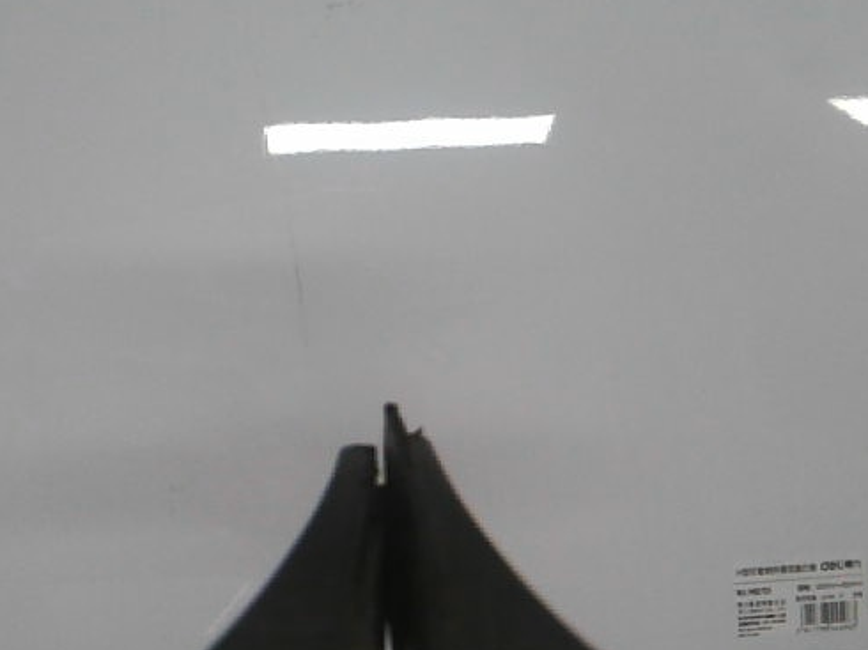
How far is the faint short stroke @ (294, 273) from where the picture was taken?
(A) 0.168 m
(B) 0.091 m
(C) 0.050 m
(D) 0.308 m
(D)
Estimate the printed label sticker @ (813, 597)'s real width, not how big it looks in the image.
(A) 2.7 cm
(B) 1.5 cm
(A)
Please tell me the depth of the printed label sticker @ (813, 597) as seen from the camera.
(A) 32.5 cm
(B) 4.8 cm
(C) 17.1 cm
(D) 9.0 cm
(A)
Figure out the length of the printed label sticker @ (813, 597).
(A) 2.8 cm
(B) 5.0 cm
(B)
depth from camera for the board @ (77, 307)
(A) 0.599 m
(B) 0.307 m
(B)
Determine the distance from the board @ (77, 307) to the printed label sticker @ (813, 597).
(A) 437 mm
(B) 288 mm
(B)
